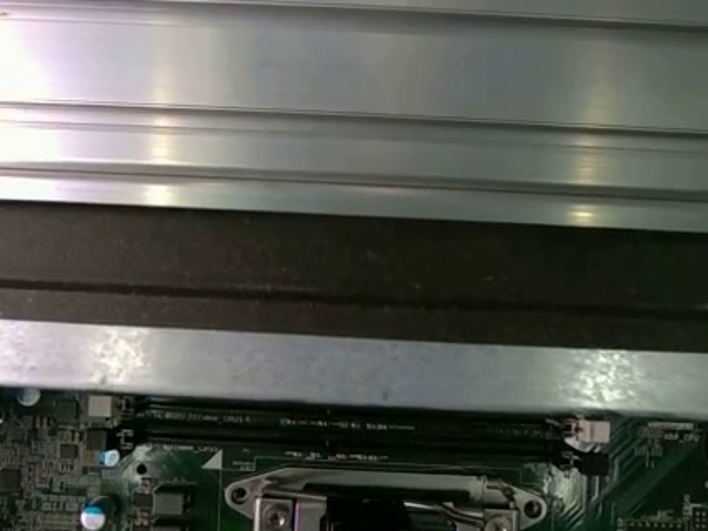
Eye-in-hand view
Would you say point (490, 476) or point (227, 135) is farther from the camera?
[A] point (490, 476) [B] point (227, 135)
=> B
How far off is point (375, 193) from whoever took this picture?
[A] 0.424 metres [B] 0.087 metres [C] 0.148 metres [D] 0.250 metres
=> D
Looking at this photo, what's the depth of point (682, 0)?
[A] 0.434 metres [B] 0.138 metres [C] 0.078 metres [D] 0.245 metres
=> D
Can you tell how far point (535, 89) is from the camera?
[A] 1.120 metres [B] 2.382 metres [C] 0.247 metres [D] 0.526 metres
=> C
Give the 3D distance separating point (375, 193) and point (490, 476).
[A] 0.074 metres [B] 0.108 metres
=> B
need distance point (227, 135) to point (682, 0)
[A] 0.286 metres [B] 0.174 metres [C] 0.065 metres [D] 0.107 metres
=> B
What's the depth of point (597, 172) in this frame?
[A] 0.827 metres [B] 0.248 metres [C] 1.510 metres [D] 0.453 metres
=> B
